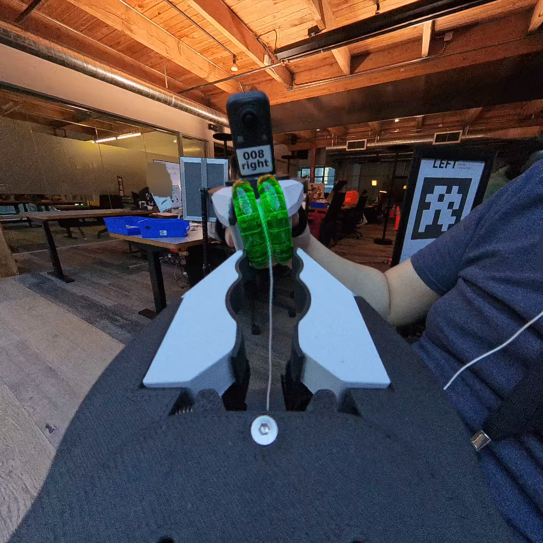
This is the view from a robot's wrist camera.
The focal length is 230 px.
How much distance separates the camera from the yoyo at x=258, y=227? I need it in m. Return JSON. -> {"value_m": 0.126}
How much distance separates the camera from point x=451, y=40? I need it in m. Return JSON. -> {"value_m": 3.592}
How much distance separates the camera from point x=463, y=355? I need it in m. Return JSON. -> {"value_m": 0.240}
